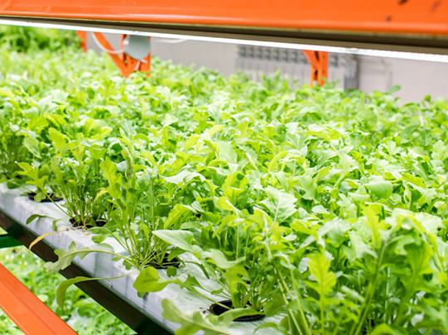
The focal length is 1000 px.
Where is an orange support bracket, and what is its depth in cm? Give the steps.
Location: (122, 57)
Edge pixels: (94, 37), (147, 71)
Size in pixels = sqrt((147 - 94)**2 + (71 - 37)**2) = 63 px
Physical size ~ 29.8 cm
Depth = focal length * physical size / size in pixels = 1000 * 29.8 / 63 = 473.0 cm
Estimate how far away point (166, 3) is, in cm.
249.7
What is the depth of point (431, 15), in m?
2.202
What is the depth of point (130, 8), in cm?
257.5
